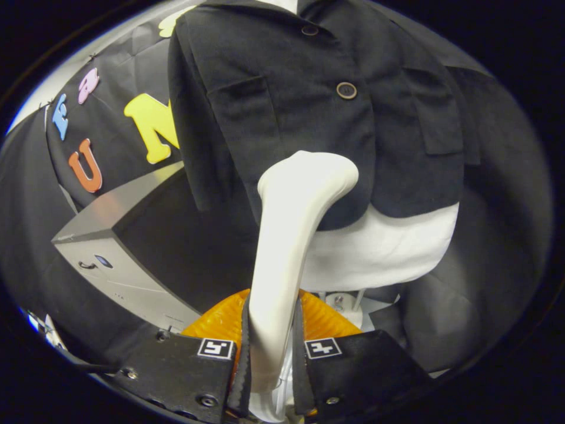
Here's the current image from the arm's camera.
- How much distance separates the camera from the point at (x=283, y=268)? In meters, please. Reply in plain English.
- The point at (x=283, y=268) sits 0.116 m from the camera.
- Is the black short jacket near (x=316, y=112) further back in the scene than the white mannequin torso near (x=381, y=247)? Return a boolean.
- False
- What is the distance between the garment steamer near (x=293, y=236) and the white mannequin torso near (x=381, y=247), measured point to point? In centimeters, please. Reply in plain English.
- The white mannequin torso near (x=381, y=247) lies at a distance from the garment steamer near (x=293, y=236) of about 21.6 cm.
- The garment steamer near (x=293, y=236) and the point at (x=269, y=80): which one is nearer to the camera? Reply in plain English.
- When the garment steamer near (x=293, y=236) and the point at (x=269, y=80) are compared by distance to the camera, the closer is the garment steamer near (x=293, y=236).
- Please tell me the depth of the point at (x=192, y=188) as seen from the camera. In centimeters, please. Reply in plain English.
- The camera is separated from the point at (x=192, y=188) by 32.9 cm.
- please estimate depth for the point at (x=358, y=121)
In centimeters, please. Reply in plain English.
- The z-distance from the camera to the point at (x=358, y=121) is 18.9 cm.
